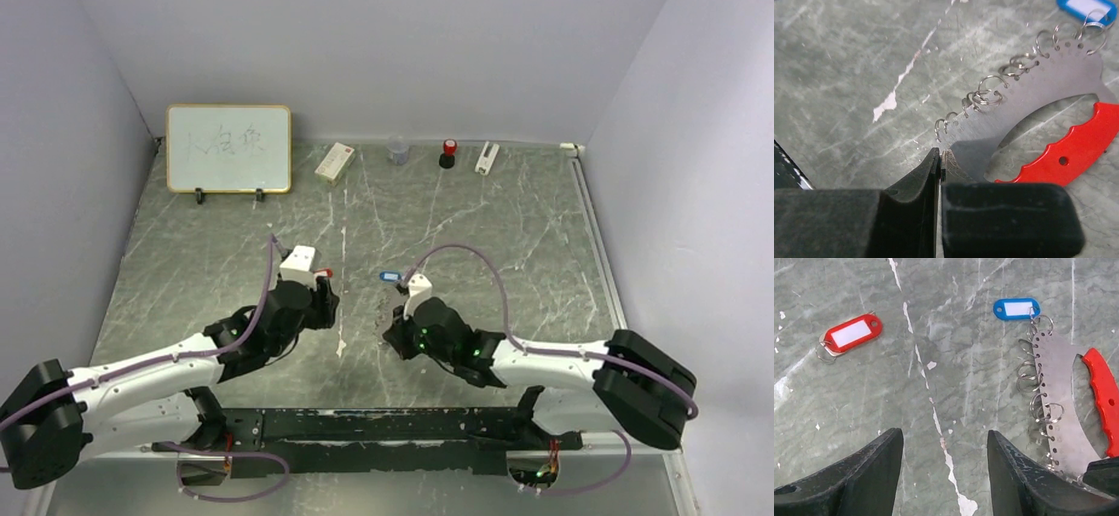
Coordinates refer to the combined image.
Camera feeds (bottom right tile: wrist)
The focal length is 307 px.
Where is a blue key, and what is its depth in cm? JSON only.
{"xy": [1016, 308], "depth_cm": 29.9}
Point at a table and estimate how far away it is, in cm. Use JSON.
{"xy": [801, 258], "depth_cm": 26.2}
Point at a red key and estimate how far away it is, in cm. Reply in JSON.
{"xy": [852, 334], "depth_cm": 25.4}
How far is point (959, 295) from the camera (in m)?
0.290
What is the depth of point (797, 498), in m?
0.067
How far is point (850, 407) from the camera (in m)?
0.246
